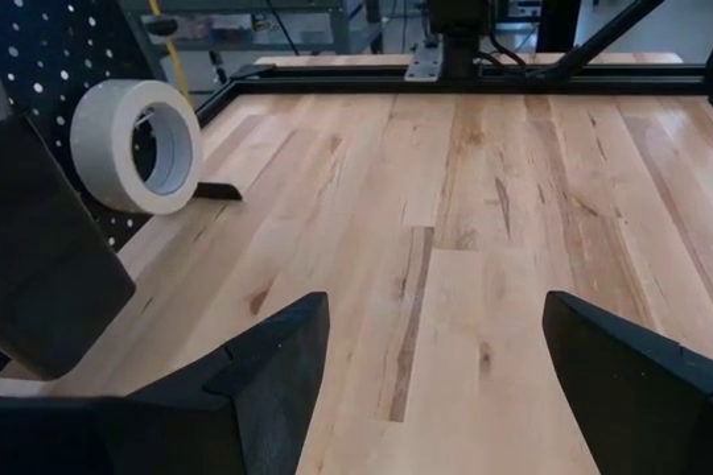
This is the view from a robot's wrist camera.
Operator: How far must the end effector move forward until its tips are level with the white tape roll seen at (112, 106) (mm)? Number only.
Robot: 245
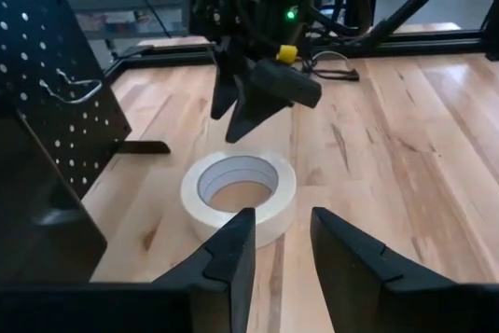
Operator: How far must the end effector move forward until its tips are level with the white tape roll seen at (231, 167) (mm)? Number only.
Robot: 224
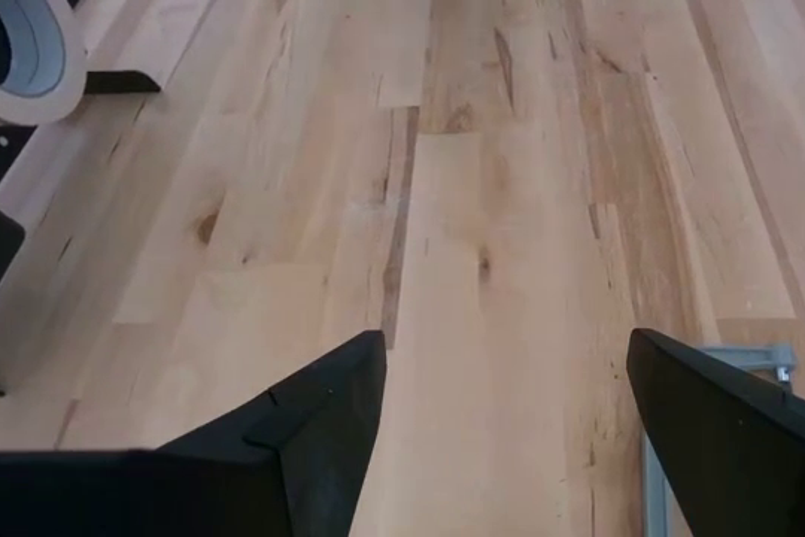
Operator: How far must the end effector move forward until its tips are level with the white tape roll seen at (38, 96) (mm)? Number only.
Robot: 233
